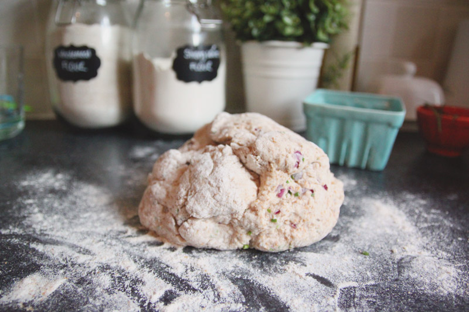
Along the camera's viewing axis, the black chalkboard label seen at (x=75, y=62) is 65.4 centimetres out.
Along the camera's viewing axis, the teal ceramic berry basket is 59.3 centimetres out.
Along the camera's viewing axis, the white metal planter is 69.6 centimetres out.
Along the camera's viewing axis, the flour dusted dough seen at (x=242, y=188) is 43.5 centimetres out.
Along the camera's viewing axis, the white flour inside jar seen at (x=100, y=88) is 67.4 centimetres out.
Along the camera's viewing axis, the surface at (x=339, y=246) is 44.9 centimetres out.
